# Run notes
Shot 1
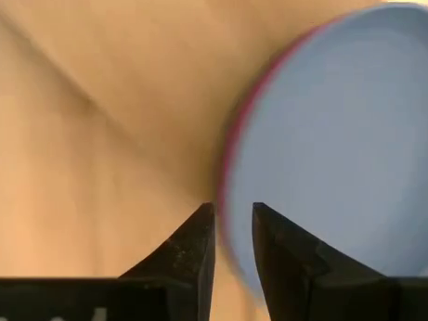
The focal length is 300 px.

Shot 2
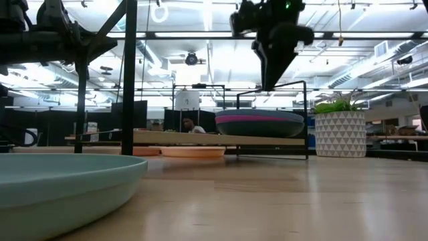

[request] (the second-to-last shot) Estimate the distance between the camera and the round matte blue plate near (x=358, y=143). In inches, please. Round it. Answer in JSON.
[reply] {"estimate_in": 8}
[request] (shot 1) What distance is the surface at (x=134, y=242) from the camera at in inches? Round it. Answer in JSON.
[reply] {"estimate_in": 9}
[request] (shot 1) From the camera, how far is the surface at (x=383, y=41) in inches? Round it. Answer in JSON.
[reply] {"estimate_in": 7}
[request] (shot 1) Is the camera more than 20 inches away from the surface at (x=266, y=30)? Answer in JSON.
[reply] {"estimate": false}
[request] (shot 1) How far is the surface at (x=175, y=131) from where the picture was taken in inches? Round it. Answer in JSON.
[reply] {"estimate_in": 7}
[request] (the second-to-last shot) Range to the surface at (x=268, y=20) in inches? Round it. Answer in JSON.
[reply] {"estimate_in": 7}
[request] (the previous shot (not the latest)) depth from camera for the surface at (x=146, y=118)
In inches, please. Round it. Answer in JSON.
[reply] {"estimate_in": 7}
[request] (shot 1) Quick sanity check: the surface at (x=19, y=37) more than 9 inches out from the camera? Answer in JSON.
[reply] {"estimate": false}
